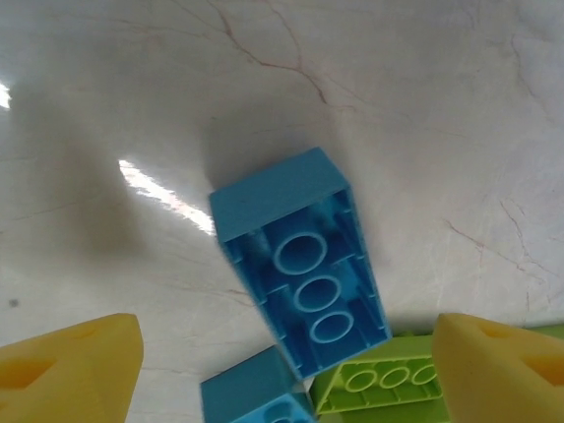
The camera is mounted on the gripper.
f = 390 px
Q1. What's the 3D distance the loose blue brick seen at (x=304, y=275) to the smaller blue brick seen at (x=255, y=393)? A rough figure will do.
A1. Around 6 centimetres.

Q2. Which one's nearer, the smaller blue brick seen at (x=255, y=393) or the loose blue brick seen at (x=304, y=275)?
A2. The loose blue brick.

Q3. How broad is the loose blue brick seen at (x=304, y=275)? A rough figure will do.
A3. Around 3 centimetres.

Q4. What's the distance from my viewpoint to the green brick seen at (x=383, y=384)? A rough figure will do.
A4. Around 16 centimetres.

